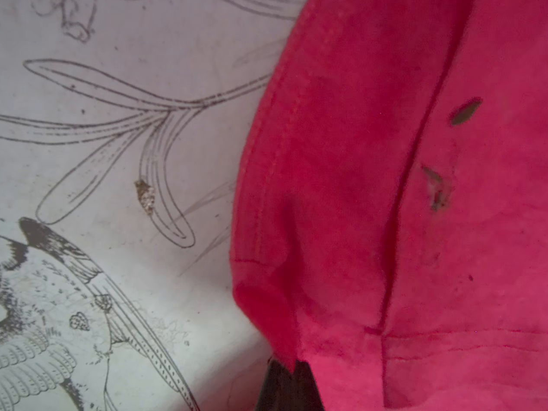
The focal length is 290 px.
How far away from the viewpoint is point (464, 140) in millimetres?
82

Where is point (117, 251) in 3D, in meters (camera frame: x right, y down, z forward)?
(-0.055, 0.016, 0.107)

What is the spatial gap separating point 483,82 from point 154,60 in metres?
0.095

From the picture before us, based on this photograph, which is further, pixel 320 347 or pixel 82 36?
pixel 320 347

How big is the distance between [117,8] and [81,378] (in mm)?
127

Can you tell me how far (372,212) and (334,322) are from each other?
4.2cm

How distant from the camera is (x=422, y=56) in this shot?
0.261 feet

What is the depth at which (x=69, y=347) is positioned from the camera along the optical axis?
0.117 meters

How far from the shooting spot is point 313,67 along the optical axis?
0.288 feet

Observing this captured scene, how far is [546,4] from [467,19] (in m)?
0.019

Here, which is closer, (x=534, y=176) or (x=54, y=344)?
(x=534, y=176)

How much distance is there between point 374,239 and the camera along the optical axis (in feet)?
0.320

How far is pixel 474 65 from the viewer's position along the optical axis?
0.076m

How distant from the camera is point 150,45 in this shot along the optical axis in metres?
0.090

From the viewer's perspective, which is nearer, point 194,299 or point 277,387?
point 277,387

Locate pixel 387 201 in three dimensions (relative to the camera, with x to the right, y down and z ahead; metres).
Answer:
(0.037, -0.001, 0.093)

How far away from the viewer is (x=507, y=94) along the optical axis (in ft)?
0.256

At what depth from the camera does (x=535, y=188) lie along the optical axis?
0.280 feet

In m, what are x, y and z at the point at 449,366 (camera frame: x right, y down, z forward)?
(0.066, 0.057, 0.103)

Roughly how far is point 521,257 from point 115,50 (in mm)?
143

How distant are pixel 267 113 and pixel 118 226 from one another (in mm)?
63
